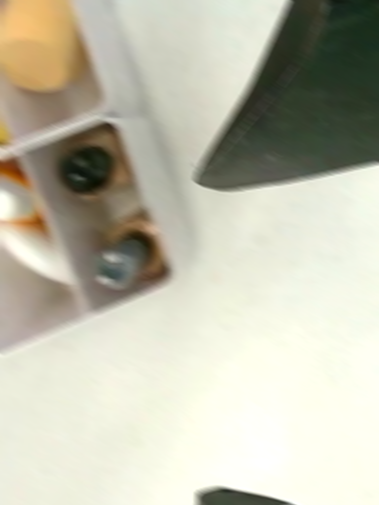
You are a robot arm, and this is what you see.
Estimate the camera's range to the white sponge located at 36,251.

291 millimetres

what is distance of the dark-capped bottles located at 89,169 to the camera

280 millimetres

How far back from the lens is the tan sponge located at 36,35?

272 millimetres

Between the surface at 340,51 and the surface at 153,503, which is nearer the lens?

The surface at 340,51

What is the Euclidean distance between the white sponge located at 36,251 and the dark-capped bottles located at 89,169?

51 millimetres

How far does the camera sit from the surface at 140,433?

413 millimetres

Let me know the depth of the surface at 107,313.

396 millimetres

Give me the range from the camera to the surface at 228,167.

135 millimetres

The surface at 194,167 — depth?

363 millimetres

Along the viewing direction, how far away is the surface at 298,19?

89 millimetres

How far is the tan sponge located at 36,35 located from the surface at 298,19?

213 millimetres

